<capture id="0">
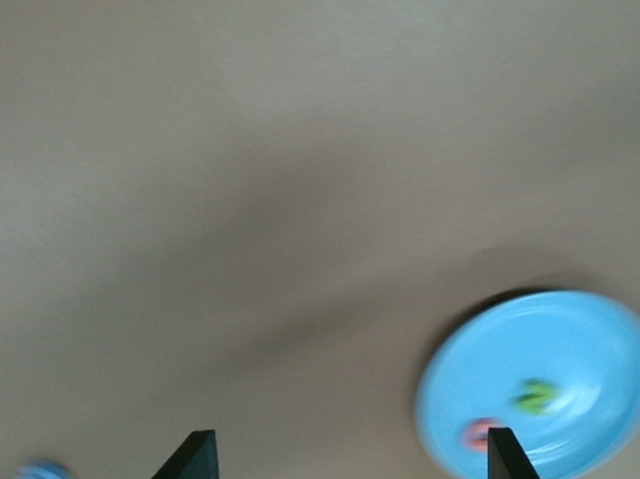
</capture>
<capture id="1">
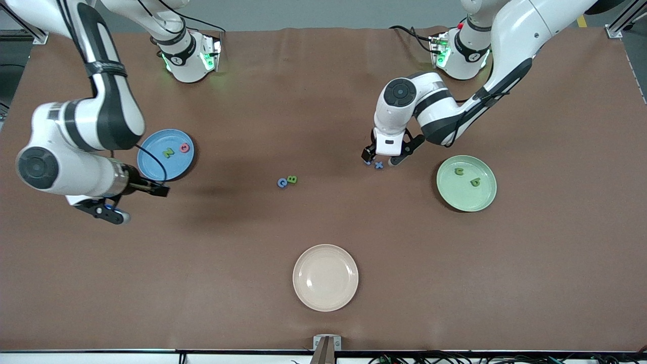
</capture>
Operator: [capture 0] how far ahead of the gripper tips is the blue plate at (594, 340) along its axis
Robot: about 0.217 m
